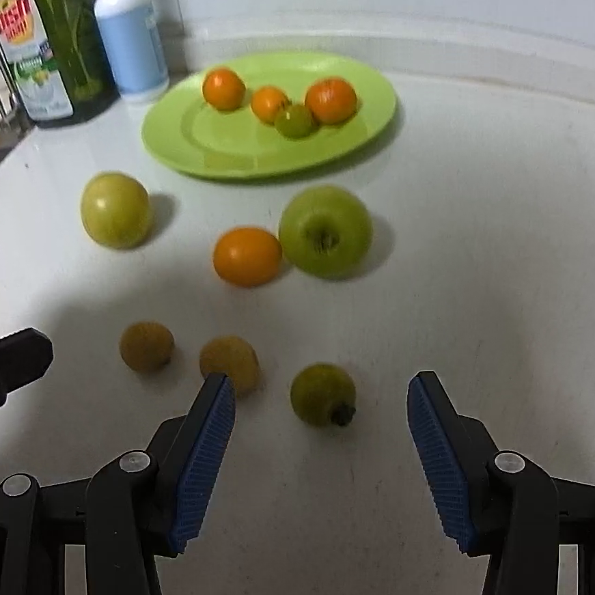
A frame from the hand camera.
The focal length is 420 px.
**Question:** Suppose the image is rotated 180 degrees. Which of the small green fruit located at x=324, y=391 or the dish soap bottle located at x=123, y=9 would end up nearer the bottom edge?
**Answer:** The dish soap bottle

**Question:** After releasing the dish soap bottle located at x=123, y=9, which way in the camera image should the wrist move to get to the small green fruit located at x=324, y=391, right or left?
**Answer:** Right

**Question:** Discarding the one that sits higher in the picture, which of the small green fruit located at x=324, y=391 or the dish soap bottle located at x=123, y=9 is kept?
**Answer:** The small green fruit

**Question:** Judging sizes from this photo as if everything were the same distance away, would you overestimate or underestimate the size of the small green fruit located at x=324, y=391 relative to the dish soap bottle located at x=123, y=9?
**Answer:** Overestimate

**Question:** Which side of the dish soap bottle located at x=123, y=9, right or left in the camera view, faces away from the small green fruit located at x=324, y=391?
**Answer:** Left

